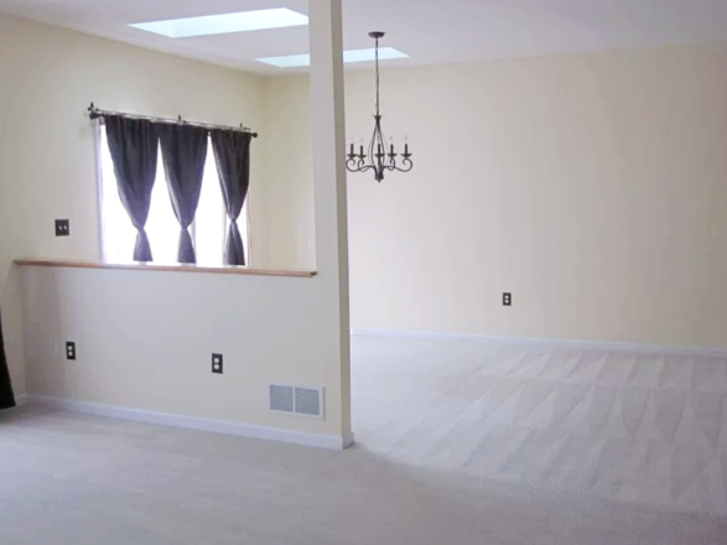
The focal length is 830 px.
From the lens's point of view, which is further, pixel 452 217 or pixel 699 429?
pixel 452 217

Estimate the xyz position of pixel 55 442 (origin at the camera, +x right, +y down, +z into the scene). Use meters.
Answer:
(-1.52, 0.85, 4.27)

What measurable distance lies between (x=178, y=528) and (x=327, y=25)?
7.31ft

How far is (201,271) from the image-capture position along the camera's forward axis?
4.33 m

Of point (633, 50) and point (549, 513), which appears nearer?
point (549, 513)

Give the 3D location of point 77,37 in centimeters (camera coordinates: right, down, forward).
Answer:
(-178, -146, 535)

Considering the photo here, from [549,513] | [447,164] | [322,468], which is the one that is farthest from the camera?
[447,164]

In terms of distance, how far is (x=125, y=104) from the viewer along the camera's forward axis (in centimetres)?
576

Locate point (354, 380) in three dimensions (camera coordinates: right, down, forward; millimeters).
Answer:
(-55, 710, 5466)

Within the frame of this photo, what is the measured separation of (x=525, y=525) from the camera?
3.01m

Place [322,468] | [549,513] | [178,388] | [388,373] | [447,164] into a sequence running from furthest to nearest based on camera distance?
[447,164] > [388,373] > [178,388] > [322,468] > [549,513]

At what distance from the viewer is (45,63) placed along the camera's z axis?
16.8 feet

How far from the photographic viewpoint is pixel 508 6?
15.0 feet

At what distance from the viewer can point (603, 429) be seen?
415 centimetres

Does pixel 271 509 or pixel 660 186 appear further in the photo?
pixel 660 186

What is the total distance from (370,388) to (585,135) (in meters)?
2.53

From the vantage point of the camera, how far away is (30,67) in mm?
5020

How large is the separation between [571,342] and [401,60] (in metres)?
2.54

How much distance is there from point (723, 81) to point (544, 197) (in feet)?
4.99

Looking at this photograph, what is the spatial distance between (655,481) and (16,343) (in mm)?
3665

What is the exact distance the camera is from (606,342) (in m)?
6.19

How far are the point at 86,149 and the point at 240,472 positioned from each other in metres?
2.69

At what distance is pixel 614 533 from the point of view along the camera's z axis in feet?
9.50
